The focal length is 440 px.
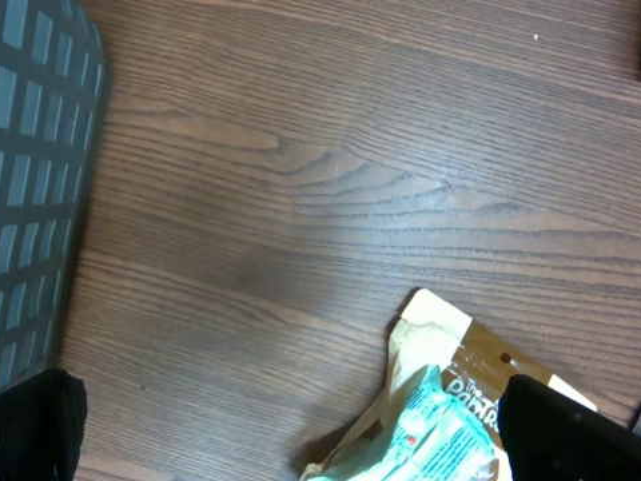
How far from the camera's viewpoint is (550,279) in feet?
1.11

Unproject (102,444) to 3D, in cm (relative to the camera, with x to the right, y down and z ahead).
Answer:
(-18.0, 16.8, 34.1)

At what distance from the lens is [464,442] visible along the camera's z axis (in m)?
0.28

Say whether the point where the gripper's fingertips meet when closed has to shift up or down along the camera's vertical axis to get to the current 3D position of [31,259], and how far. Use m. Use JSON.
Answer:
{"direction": "up", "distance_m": 0.022}

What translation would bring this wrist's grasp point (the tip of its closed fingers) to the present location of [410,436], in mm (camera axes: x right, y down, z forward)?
(67, 94, 192)

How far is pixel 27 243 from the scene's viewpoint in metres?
0.24

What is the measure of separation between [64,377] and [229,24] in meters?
0.30

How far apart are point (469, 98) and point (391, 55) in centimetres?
6.5

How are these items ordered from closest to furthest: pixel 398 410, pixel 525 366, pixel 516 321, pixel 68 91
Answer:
pixel 68 91
pixel 398 410
pixel 525 366
pixel 516 321

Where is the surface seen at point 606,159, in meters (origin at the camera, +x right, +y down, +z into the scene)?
(0.210, -0.060, 0.334)

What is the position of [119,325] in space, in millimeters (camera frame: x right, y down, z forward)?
(-160, 67, 332)

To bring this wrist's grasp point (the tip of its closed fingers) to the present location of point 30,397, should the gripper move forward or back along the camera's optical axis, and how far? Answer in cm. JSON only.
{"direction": "back", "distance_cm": 2.0}

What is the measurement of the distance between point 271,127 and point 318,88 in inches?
1.76

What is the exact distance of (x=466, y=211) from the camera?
1.093ft

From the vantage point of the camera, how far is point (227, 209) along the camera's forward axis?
0.33 meters

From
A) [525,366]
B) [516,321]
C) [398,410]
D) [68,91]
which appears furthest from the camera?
[516,321]

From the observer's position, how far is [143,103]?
31.9cm

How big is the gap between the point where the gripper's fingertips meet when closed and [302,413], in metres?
0.27

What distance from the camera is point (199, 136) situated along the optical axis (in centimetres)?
32.2

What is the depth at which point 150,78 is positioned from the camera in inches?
12.50

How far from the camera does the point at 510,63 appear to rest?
12.84 inches

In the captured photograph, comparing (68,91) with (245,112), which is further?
(245,112)

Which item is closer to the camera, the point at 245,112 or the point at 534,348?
the point at 245,112

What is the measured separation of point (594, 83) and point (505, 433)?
0.32 m

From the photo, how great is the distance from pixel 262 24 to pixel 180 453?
34.2cm

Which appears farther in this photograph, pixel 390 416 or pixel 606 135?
pixel 606 135

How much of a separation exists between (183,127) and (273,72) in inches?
3.10
